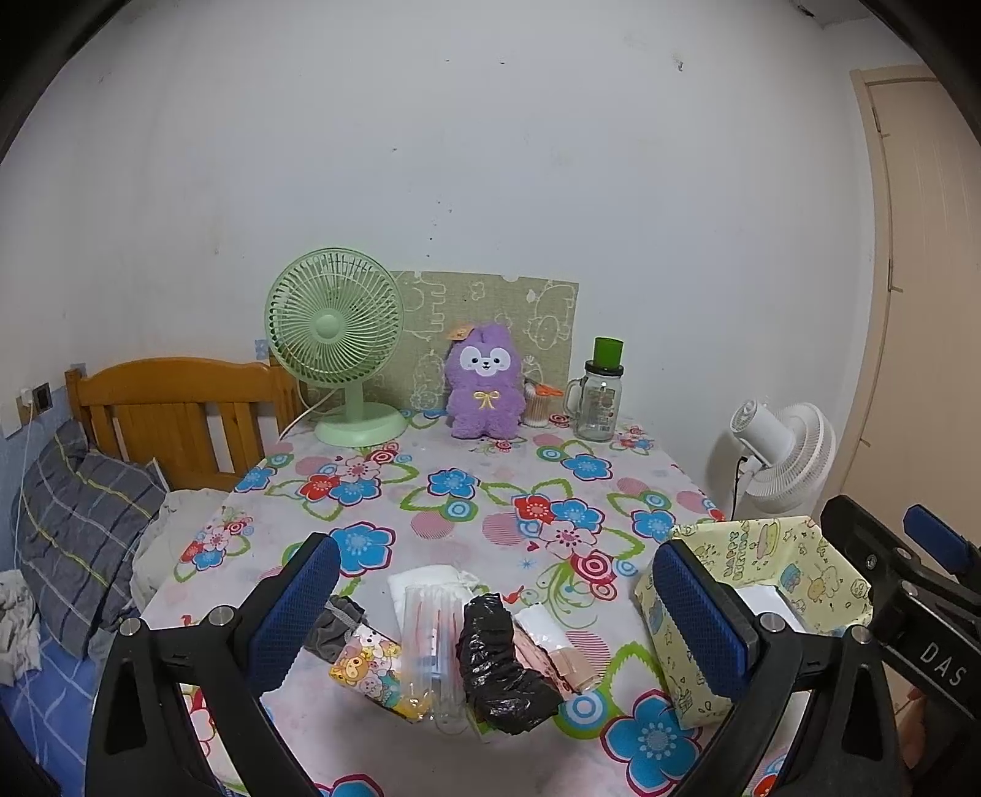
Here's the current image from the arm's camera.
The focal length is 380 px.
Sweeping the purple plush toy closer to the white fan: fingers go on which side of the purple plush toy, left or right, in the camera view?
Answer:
left
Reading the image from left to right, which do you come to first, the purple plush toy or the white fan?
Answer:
the purple plush toy
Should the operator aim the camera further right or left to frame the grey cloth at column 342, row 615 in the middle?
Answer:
left
